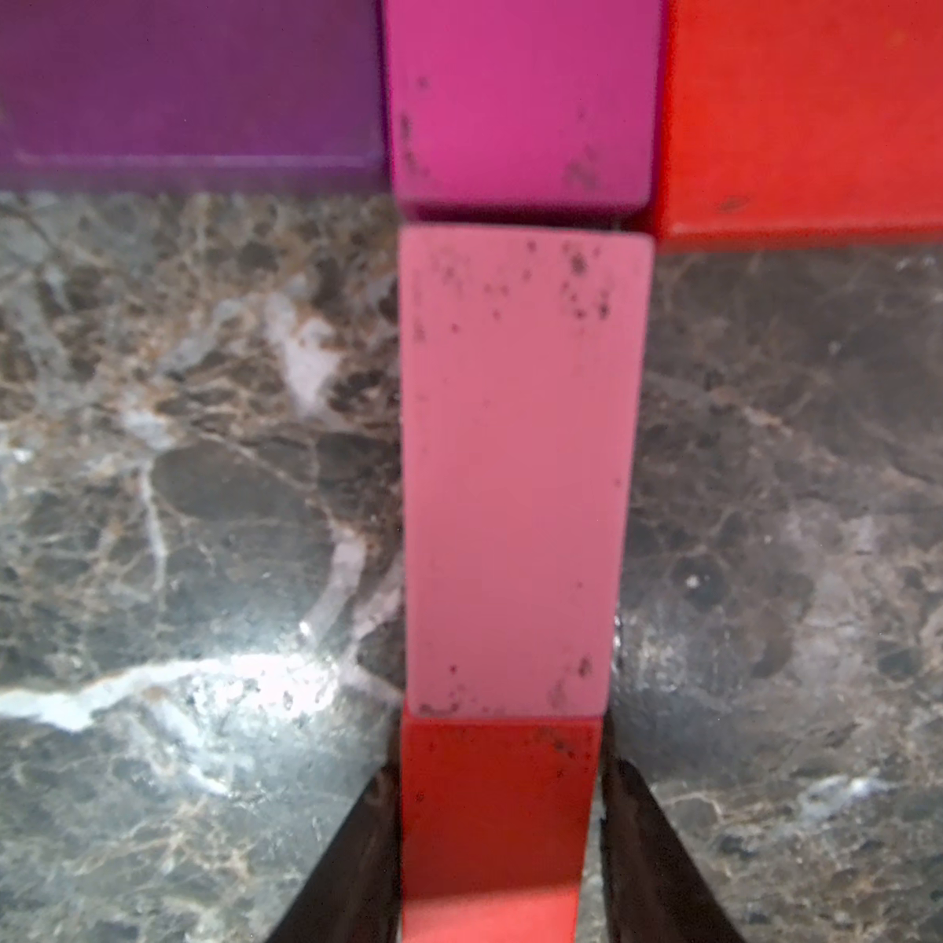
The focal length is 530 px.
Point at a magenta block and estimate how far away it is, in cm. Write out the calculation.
Position in the image: (520, 108)
Edge pixels: (387, 111), (658, 111)
Span in the image = 658 - 387 = 271 px
Physical span ≈ 2.9 cm
Depth = focal length * physical span / span in the image = 530 * 2.9 / 271 = 5.7 cm
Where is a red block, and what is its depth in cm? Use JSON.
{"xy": [913, 115], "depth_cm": 5.9}
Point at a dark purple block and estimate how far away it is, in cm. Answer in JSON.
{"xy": [80, 88], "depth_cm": 5.4}
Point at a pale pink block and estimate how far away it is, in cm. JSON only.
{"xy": [520, 473], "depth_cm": 6.6}
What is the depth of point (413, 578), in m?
0.07
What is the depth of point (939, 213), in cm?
6.2
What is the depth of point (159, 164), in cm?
5.7
